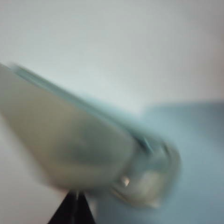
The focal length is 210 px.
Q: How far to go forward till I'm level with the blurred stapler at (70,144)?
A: 4.7 centimetres
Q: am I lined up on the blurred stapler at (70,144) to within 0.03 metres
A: yes
